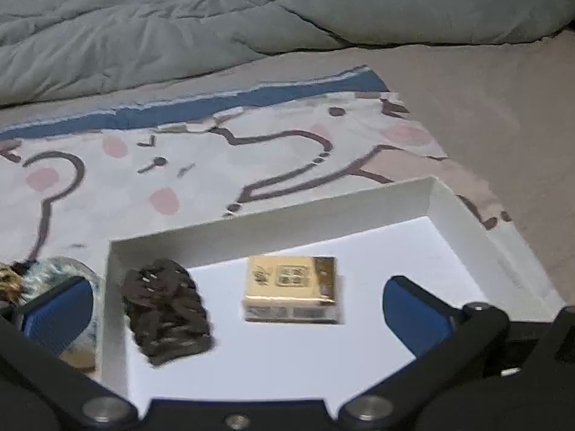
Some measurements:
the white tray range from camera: 0.423m
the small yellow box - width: 0.072m
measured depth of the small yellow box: 0.348m
